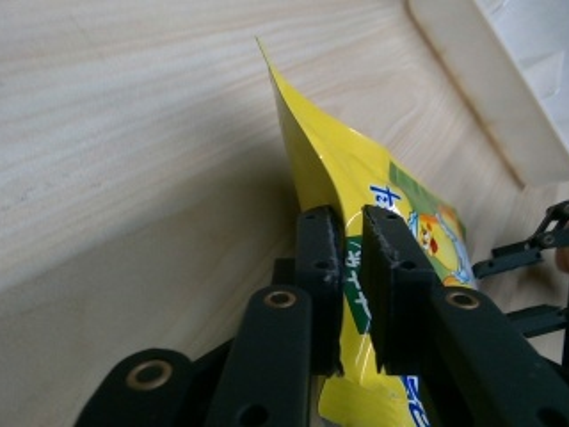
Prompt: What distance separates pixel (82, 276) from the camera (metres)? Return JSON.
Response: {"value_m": 0.121}

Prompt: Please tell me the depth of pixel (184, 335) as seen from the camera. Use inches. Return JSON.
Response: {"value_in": 5.2}

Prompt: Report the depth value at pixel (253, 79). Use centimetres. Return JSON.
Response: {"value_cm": 18.8}

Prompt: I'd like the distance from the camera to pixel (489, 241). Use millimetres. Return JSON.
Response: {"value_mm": 278}

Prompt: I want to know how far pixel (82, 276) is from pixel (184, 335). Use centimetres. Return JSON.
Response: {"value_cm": 3.7}

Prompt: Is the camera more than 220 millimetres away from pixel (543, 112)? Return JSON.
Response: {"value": true}

